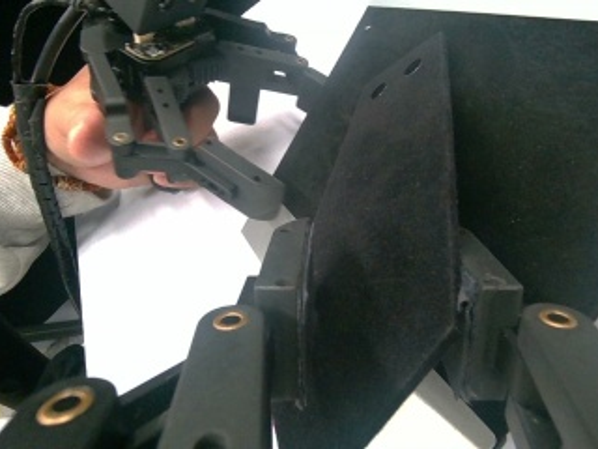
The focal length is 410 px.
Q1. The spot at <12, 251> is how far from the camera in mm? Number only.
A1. 302

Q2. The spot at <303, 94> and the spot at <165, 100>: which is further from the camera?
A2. spot at <303, 94>

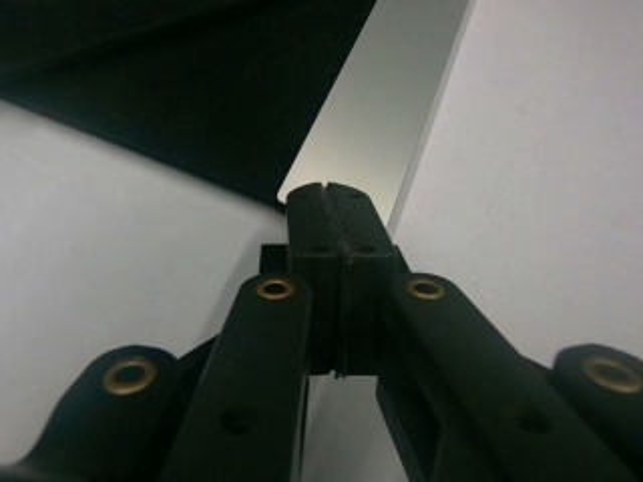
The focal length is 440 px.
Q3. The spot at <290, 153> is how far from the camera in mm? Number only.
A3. 113

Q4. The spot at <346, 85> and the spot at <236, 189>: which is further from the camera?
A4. spot at <346, 85>

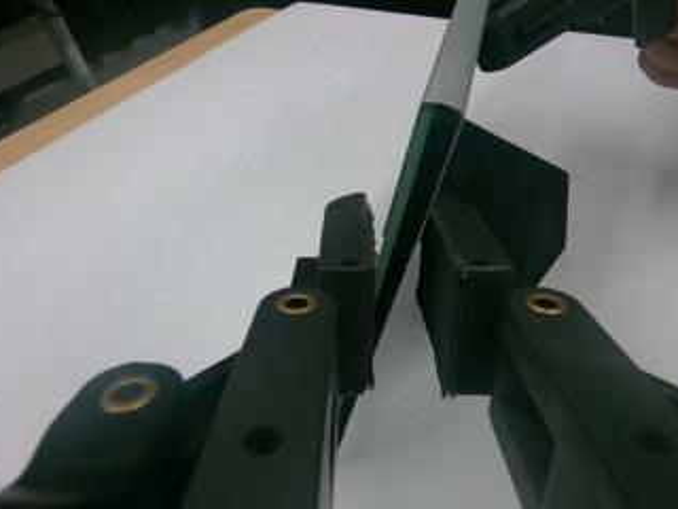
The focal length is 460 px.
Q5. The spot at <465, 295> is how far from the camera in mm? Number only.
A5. 81

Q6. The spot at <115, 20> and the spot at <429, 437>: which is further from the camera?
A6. spot at <115, 20>

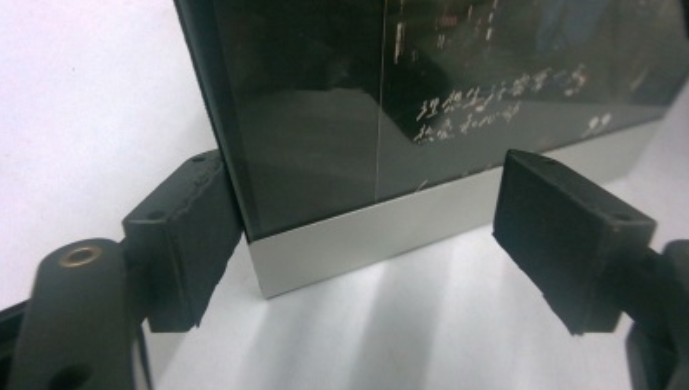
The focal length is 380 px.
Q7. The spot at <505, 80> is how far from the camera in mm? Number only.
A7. 101

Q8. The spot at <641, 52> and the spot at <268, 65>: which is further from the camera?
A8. spot at <641, 52>

